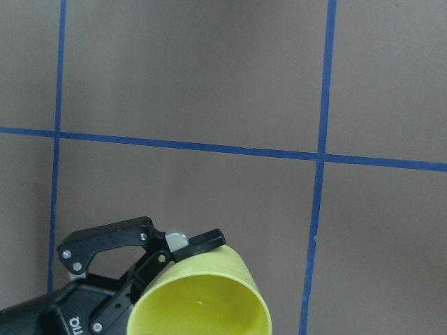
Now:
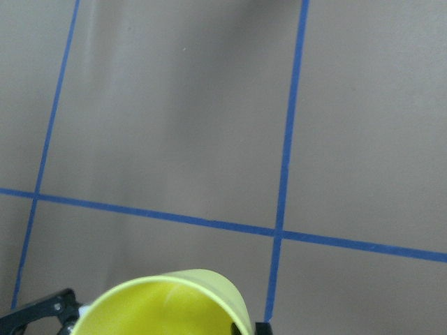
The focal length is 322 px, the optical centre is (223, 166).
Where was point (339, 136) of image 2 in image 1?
[385, 54]
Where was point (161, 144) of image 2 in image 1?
[190, 72]
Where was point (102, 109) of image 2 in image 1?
[118, 35]
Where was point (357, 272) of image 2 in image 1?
[399, 189]
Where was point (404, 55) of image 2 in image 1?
out of view
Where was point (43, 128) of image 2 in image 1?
[53, 61]
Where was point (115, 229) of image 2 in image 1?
[149, 163]
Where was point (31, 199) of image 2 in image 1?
[52, 138]
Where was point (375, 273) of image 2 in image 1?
[417, 189]
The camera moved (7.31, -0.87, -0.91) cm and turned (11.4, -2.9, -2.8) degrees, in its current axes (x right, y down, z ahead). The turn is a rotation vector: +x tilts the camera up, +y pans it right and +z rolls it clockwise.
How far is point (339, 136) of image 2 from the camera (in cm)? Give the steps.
In image 1: (385, 54)
Lens distortion: small
Without the rotation = (385, 54) rotated by (-11.4, 2.9, 2.8) degrees = (402, 128)
Parallax in x = 402 - 339 = 63 px
Pixels from centre = 402 - 223 = 179 px
Depth = (focal length · move right - pixels from centre · move ahead) / parallax = (322 · 7.31 - 179 · (-0.91)) / 63 = (2353.82 - (-162.89)) / 63 = 2516.71 / 63 = 39.9 cm
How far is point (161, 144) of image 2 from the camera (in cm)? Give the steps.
In image 1: (190, 72)
Lens distortion: small
Without the rotation = (190, 72) rotated by (-11.4, 2.9, 2.8) degrees = (210, 138)
Parallax in x = 210 - 161 = 49 px
Pixels from centre = 210 - 223 = -13 px
Depth = (focal length · move right - pixels from centre · move ahead) / parallax = (322 · 7.31 - (-13) · (-0.91)) / 49 = (2353.82 - 11.83) / 49 = 2341.99 / 49 = 47.8 cm
